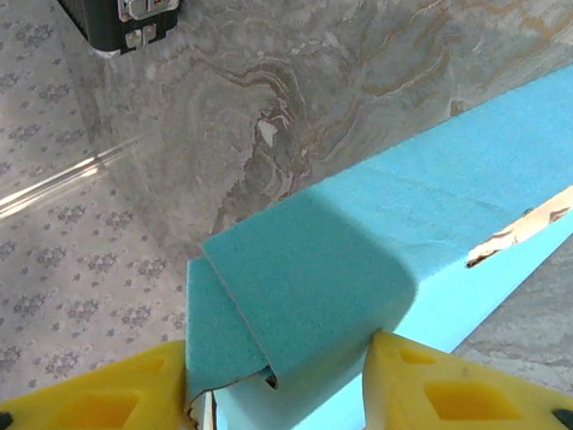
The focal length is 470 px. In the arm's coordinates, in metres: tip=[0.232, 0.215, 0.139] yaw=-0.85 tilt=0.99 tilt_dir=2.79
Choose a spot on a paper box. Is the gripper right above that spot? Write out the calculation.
Paper box: pixel (365, 252)
Going straight down, the gripper lands at: (282, 361)
Gap right in the picture ≈ -0.003 m
Gap up in the picture ≈ 0.013 m
Picture right, in the arm's axes = (cos(yaw), sin(yaw)) = (cos(-0.85), sin(-0.85)) = (0.660, -0.751)
Picture up, in the arm's axes = (-sin(yaw), cos(yaw)) = (0.751, 0.660)
Move = gap right × picture right + gap up × picture up = -0.003 × (0.660, -0.751) + 0.013 × (0.751, 0.660) = (0.008, 0.011) m
Goal = tip + move = (0.232, 0.215) + (0.008, 0.011) = (0.240, 0.226) m
Distance to move = √(0.008² + 0.011²) = 0.014 m
Lined up (within 0.02 m)? 0.014 < 0.02, so yes
